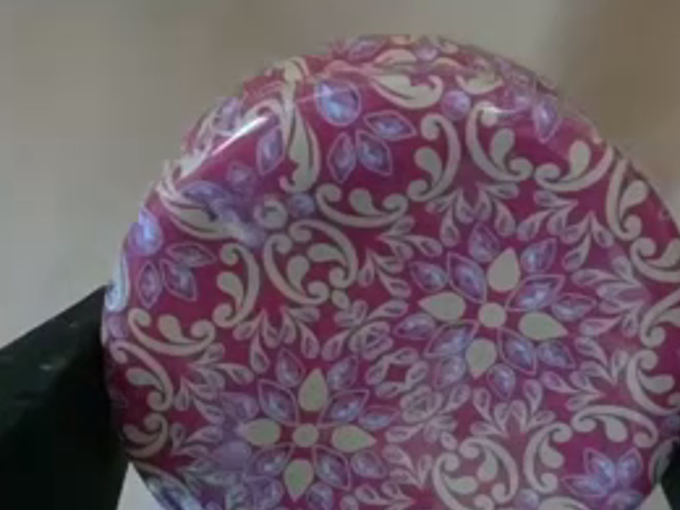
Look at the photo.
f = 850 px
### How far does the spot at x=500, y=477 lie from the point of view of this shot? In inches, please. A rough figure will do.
Relative to the camera, the spot at x=500, y=477 sits at a depth of 3 in.

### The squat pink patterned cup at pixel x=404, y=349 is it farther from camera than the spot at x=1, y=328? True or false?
False

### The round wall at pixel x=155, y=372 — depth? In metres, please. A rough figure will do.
Along the camera's viewing axis, the round wall at pixel x=155, y=372 is 0.09 m out.

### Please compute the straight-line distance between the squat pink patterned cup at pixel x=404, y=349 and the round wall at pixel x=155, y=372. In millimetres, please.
Going straight from the squat pink patterned cup at pixel x=404, y=349 to the round wall at pixel x=155, y=372 covers 25 mm.

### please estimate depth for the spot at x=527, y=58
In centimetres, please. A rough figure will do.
The distance between the lens and the spot at x=527, y=58 is 19 cm.

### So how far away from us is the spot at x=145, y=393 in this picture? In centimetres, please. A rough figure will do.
The camera is separated from the spot at x=145, y=393 by 9 cm.

